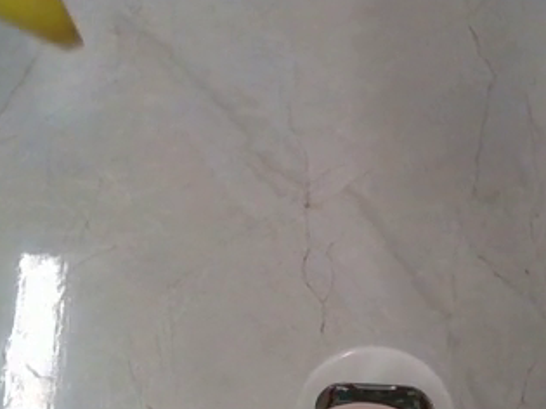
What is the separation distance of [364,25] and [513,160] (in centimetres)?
9.2

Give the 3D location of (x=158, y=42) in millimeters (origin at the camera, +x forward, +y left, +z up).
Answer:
(311, 49, 70)

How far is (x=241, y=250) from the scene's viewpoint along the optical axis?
0.263 m

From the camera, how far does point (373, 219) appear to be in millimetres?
266

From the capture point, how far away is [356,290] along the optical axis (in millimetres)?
253

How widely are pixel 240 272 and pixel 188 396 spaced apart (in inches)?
1.93

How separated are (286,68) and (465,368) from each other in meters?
0.148

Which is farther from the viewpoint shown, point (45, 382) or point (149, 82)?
point (149, 82)

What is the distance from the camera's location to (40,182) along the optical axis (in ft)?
0.924

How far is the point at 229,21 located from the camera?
314 millimetres

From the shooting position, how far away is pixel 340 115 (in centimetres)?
28.9

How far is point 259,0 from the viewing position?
0.319 metres

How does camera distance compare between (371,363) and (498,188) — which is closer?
(371,363)

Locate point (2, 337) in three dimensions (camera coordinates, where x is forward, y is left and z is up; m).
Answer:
(0.253, 0.097, -0.048)

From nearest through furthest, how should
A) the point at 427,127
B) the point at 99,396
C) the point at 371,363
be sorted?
the point at 371,363 → the point at 99,396 → the point at 427,127

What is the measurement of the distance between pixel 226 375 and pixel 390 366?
0.462 ft

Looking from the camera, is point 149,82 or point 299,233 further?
point 149,82

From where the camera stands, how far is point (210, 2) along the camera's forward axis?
12.58 inches

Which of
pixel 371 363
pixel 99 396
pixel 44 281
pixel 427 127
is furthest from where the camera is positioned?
pixel 427 127

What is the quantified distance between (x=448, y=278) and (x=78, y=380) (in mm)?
139

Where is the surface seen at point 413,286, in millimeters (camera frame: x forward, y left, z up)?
(252, -53, -31)

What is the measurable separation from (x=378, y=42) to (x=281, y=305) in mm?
129

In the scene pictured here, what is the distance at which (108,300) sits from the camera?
25.7cm
